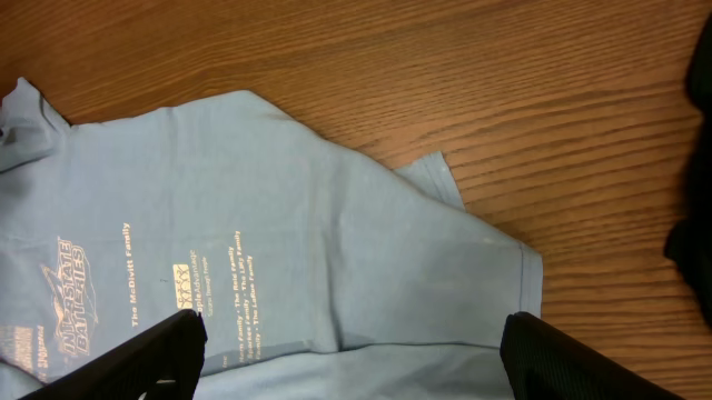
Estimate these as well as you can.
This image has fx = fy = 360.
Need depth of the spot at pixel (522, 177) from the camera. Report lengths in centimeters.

About 27.0 cm.

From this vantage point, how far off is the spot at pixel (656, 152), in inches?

About 9.8 in.

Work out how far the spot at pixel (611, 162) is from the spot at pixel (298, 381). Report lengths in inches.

About 11.8 in.

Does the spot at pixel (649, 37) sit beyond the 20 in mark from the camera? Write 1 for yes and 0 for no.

0

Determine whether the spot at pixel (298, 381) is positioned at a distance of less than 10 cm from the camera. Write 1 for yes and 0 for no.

0

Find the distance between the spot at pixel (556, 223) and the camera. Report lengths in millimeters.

About 263 mm.

